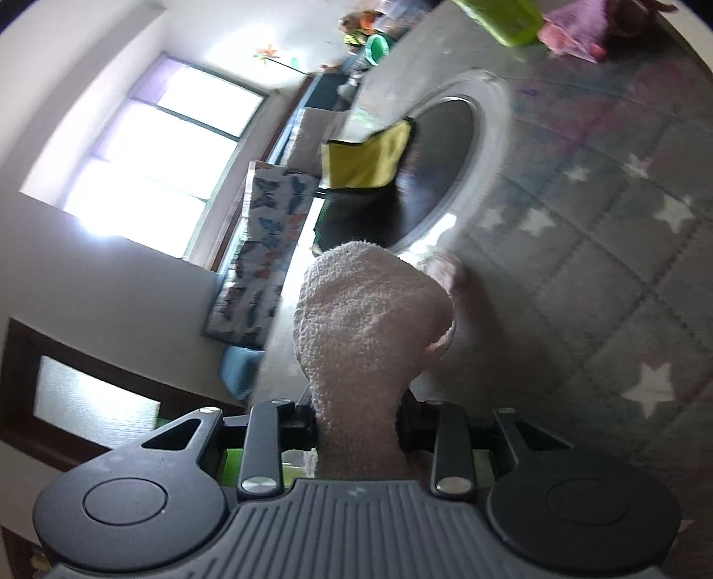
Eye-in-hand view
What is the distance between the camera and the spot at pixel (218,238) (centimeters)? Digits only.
246

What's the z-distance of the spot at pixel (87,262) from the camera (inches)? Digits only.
59

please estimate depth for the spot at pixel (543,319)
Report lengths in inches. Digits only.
7

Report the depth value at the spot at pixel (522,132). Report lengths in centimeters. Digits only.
22

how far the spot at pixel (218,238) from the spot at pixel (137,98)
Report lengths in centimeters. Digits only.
183

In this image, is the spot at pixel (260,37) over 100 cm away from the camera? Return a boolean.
true

